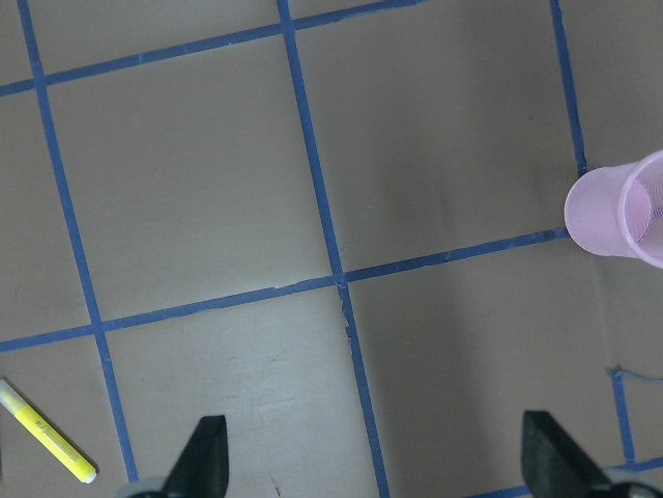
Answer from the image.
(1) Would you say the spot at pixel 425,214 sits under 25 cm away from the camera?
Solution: nope
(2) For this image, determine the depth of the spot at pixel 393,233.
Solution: Measured from the camera, the spot at pixel 393,233 is 45.8 cm away.
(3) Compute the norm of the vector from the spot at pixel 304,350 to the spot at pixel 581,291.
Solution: The distance separating the spot at pixel 304,350 and the spot at pixel 581,291 is roughly 27.1 cm.
